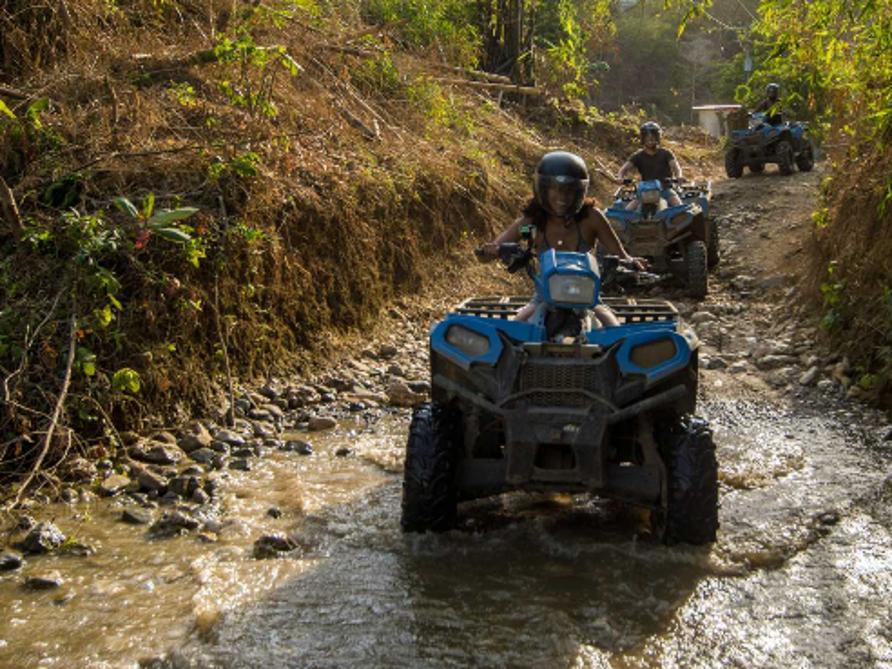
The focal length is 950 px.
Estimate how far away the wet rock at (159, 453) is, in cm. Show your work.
Edges: (129, 448), (183, 457)
True span ~ 30.2 cm
Span in the image = sqrt((183 - 129)**2 + (457 - 448)**2) = 55 px
Depth = focal length * true span / span in the image = 950 * 30.2 / 55 = 521.6 cm
